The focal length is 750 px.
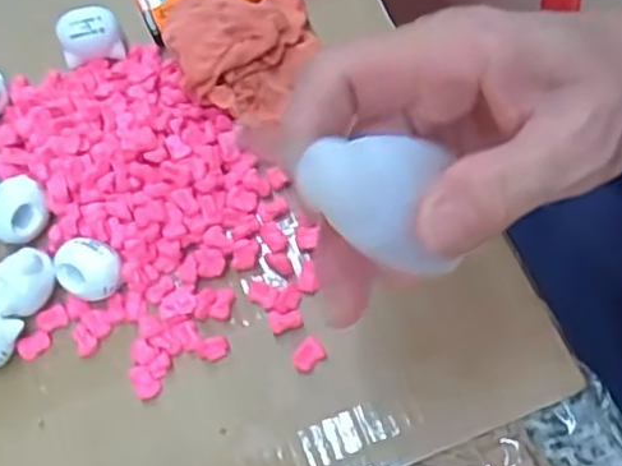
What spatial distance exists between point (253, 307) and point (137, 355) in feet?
0.149

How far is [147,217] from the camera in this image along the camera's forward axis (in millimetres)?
283

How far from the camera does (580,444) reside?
25.2 centimetres

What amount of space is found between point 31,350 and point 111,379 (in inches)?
1.36

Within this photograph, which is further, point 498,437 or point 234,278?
point 234,278

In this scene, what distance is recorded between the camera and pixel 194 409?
26.6 centimetres

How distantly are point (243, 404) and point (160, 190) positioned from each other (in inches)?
3.42

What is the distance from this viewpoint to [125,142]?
0.291 metres

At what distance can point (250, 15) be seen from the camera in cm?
30.1

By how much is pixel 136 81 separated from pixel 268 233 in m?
0.086

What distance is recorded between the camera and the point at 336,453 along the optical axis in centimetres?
25.2

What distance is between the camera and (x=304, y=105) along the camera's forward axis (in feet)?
0.639

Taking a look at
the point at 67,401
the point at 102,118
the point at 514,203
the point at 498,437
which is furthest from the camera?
the point at 102,118

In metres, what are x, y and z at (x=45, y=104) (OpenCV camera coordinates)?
(-0.108, -0.052, 0.314)

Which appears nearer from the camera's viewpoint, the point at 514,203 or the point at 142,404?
the point at 514,203

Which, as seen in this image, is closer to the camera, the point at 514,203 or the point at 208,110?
the point at 514,203

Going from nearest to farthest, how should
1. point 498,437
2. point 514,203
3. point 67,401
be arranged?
point 514,203, point 498,437, point 67,401

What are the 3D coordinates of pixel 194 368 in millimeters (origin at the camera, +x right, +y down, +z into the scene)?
(-42, 49, 273)

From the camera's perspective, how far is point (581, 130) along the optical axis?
199mm

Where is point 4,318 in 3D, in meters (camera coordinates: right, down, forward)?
(-0.112, 0.031, 0.276)

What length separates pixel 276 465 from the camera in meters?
0.253

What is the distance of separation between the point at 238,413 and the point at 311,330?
0.128 ft
